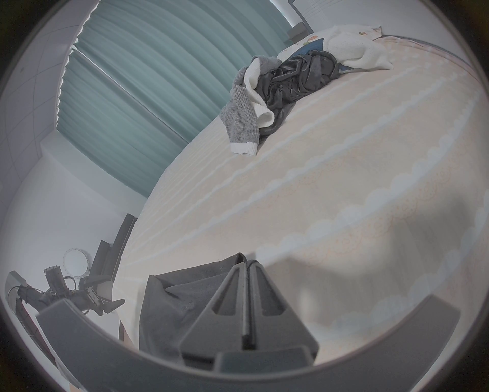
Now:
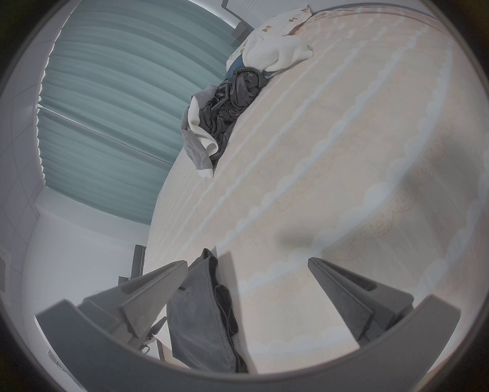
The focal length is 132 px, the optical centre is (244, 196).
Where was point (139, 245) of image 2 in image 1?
[130, 215]
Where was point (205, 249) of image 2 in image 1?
[238, 254]
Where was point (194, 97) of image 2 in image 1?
[257, 59]
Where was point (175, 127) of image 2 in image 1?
[203, 106]
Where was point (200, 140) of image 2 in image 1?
[253, 104]
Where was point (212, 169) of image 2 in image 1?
[258, 145]
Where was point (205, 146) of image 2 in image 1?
[258, 114]
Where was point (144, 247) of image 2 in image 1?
[135, 218]
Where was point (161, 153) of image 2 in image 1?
[180, 128]
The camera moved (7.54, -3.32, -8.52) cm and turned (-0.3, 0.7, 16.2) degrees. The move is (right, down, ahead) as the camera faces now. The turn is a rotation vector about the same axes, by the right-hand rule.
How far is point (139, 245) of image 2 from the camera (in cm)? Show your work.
Match in image 1: (130, 215)
Lens distortion: too large to triangulate
Estimated depth ≈ 197.9 cm
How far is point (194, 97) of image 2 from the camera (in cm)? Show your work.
Match in image 1: (257, 59)
Lens distortion: too large to triangulate
Estimated depth ≈ 29.4 cm
